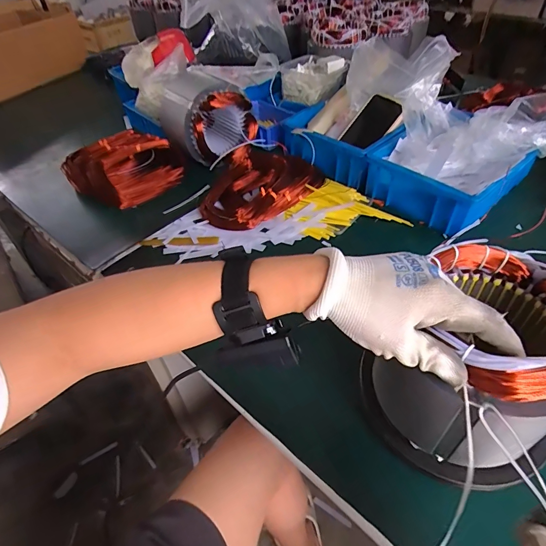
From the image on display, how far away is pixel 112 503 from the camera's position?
105.0 cm

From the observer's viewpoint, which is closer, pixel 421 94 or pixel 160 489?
pixel 421 94

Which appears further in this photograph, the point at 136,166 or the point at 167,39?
the point at 167,39

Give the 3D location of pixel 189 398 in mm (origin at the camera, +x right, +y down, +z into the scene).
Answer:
(-226, 342, 1006)

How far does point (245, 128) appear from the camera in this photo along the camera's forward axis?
29.03 inches

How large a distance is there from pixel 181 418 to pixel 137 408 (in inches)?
9.99

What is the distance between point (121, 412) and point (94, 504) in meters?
0.254

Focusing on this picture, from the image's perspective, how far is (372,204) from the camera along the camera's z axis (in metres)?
0.678

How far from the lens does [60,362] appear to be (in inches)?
10.89

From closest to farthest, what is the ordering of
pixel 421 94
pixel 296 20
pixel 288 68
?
pixel 421 94 < pixel 288 68 < pixel 296 20

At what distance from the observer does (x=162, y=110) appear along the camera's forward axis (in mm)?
735

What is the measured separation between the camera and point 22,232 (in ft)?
4.524

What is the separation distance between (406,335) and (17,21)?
4.612 ft

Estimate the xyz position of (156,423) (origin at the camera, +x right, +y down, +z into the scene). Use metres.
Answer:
(-0.369, 0.478, 1.175)

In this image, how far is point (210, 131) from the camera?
2.315 feet

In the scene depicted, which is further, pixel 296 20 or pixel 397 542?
pixel 296 20

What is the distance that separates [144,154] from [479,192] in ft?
1.996

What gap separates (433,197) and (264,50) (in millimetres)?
564

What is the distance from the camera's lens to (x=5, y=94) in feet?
4.169

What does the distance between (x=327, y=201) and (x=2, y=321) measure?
0.515 m

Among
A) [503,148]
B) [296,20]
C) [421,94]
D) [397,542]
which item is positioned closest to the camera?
[397,542]

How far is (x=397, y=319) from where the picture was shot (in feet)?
0.821

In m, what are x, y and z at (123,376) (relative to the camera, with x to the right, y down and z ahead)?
(-0.493, 0.339, 1.218)
